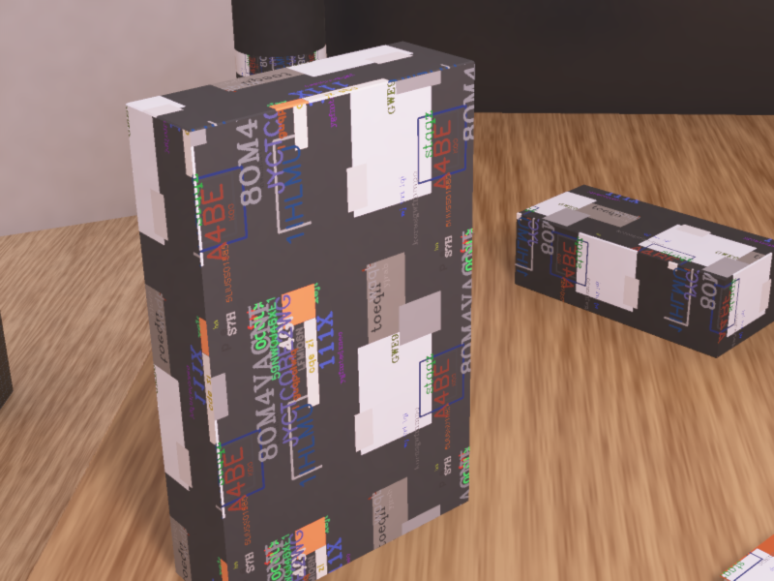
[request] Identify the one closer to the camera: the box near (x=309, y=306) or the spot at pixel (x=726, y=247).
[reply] box near (x=309, y=306)
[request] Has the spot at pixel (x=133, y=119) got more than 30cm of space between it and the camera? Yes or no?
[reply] yes
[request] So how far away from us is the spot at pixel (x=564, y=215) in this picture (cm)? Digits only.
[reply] 105.1
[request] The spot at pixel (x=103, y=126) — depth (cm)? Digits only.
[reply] 335.0
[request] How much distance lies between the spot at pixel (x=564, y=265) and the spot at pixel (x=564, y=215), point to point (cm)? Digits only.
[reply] 4.4
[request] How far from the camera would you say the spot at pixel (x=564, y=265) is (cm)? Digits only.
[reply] 103.9
